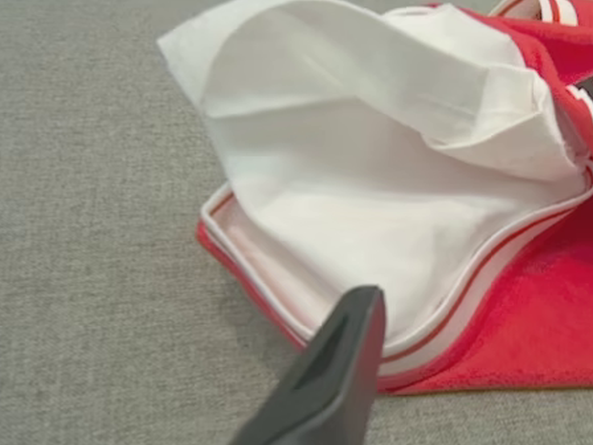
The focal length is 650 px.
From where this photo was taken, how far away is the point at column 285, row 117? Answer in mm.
151 mm
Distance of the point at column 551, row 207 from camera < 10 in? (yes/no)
yes
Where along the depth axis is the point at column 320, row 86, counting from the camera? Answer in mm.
148 mm
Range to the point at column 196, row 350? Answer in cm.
18.2 cm
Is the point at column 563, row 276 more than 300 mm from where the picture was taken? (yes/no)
no
